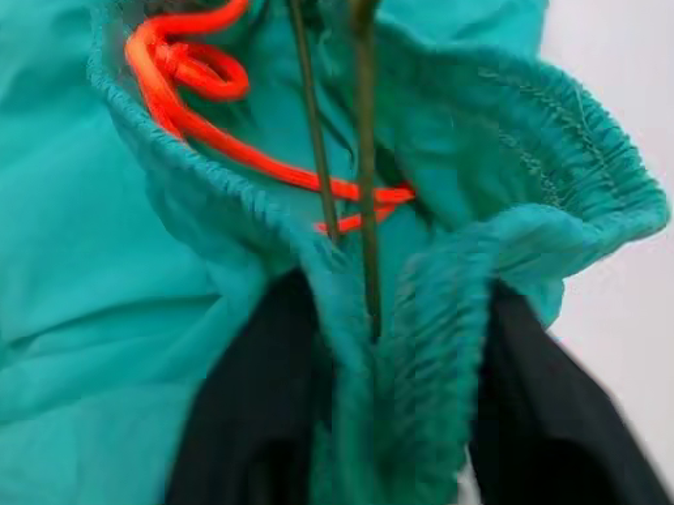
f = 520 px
pixel of the orange drawstring	<195, 84>
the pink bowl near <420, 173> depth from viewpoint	not in view
depth of the surface at <383, 379>	7 centimetres
the surface at <268, 46> depth from viewpoint	15 centimetres
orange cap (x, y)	not in the image
